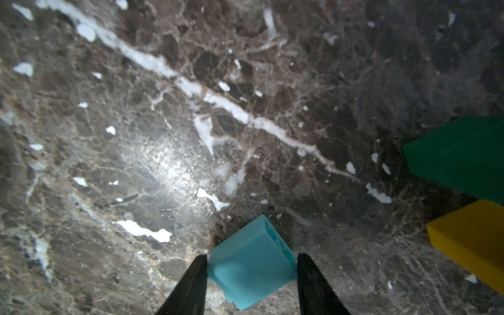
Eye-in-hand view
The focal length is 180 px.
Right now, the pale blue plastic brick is 9 millimetres from the gripper tips.
